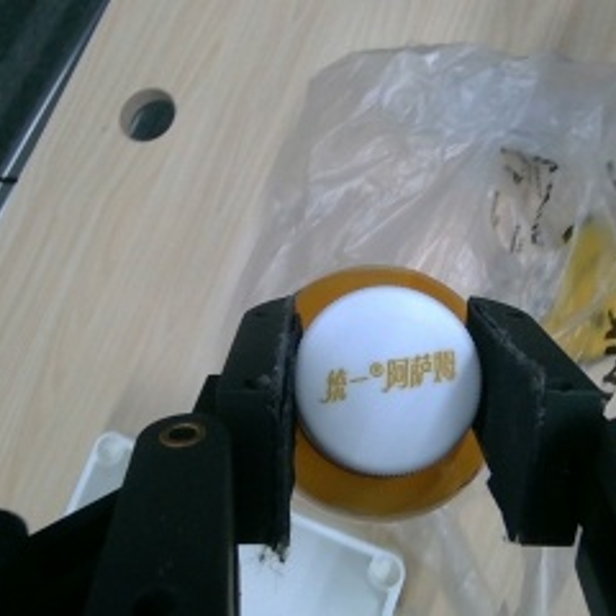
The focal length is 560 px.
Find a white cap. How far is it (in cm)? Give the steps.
Location: (388, 368)
Edges: (387, 286), (387, 473)
Size in the image = 473 - 286 = 187 px
Actual size ~ 3.0 cm
Distance from the camera = focal length * actual size / size in the image = 560 * 3.0 / 187 = 9.0 cm
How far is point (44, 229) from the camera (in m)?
0.454
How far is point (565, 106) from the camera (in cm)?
34.4
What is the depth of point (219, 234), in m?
0.433
